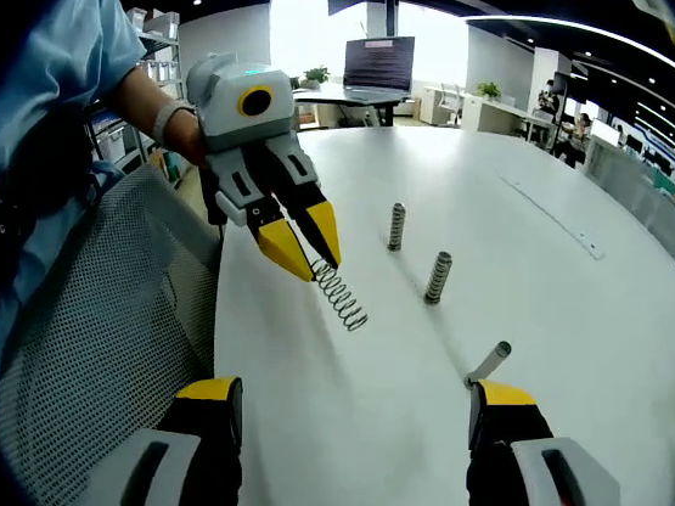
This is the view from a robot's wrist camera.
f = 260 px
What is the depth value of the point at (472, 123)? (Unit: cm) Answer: Around 305.3cm.
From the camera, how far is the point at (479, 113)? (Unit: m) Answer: The camera is 2.846m from the point at (479, 113).
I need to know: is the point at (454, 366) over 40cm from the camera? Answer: nope
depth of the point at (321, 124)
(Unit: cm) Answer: Its depth is about 353.4cm.
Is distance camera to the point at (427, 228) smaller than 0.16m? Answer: nope
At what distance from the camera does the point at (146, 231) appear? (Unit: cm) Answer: That's 23.8cm.
